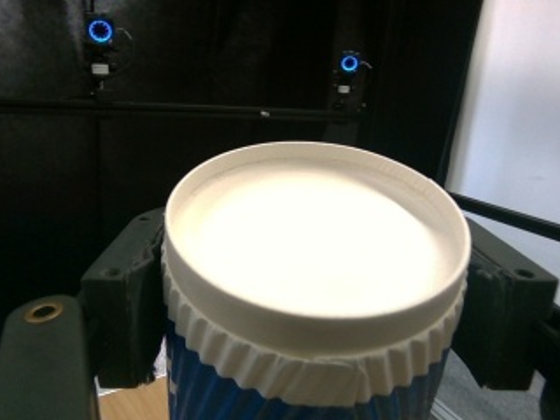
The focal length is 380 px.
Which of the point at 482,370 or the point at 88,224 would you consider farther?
the point at 88,224

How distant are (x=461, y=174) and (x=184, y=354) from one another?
6.416ft

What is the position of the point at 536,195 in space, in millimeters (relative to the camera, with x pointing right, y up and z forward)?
(1038, 61, 1572)

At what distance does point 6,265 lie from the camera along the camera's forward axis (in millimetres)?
1086

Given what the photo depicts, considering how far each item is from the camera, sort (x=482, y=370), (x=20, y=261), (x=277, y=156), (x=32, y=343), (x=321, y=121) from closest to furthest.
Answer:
1. (x=32, y=343)
2. (x=482, y=370)
3. (x=277, y=156)
4. (x=20, y=261)
5. (x=321, y=121)

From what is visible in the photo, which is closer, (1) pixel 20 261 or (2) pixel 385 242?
(2) pixel 385 242

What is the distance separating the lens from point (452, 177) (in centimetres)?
184.9

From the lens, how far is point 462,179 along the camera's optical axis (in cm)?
180.9

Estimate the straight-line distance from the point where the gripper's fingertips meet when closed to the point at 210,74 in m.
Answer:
1.200

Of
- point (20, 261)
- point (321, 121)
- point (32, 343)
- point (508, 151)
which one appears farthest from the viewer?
point (508, 151)

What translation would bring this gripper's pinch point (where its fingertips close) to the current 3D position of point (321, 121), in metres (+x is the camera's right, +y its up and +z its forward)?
(0.154, 0.350, 1.371)

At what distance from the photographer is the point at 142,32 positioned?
3.461ft

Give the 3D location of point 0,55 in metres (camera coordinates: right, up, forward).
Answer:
(-0.691, 0.384, 0.908)

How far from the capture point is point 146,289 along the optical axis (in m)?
0.073

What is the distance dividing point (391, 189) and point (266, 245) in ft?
0.121

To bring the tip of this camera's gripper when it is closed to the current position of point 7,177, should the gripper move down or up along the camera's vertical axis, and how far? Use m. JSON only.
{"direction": "up", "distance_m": 0.097}

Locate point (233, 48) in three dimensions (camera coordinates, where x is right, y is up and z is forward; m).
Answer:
(-0.149, 0.520, 1.212)

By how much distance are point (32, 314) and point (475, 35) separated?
6.535 ft

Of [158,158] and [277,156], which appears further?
[158,158]

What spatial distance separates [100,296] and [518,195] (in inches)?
73.72

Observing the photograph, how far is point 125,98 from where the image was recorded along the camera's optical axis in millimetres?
1091

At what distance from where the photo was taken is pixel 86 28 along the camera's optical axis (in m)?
0.963

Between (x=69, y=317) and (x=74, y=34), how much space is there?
3.776 feet

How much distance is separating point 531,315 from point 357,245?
0.034m

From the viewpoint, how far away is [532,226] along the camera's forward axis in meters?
1.085

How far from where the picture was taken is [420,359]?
6.3cm

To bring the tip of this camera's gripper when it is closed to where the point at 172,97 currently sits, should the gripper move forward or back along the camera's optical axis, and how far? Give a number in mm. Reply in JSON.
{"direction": "forward", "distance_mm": 1055}
